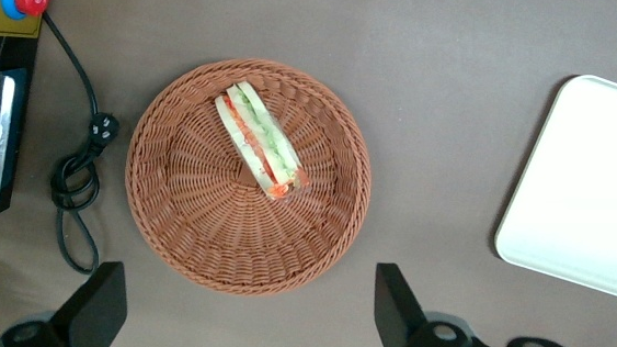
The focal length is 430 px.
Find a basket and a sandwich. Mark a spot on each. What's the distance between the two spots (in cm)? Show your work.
Basket: pixel (174, 225), depth: about 55.6 cm
Sandwich: pixel (260, 140), depth: about 46.0 cm
Gap across the image: about 16.4 cm
Depth gap = 55.6 - 46.0 = 9.6 cm
Straight-line distance = sqrt(gap across the image^2 + depth gap^2) = sqrt(16.4^2 + 9.6^2) = 19.0 cm
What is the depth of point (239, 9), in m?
0.53
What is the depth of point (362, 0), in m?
0.53
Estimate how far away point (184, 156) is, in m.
0.55
